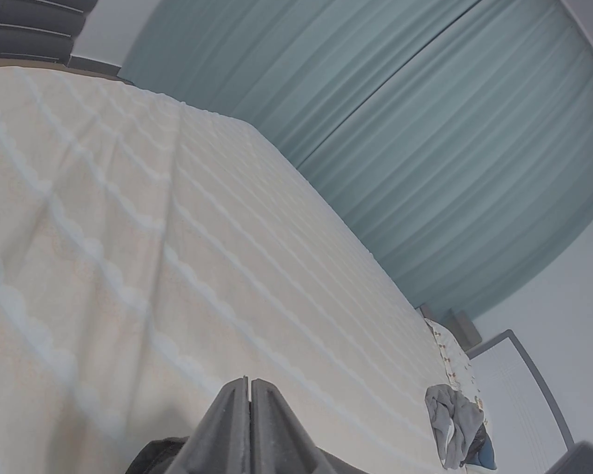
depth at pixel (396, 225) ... 146.0 centimeters
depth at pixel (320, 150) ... 136.8 centimeters
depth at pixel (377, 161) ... 134.0 centimeters
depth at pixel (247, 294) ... 28.2 centimeters
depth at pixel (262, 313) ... 28.0 centimeters
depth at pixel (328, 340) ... 35.8 centimeters
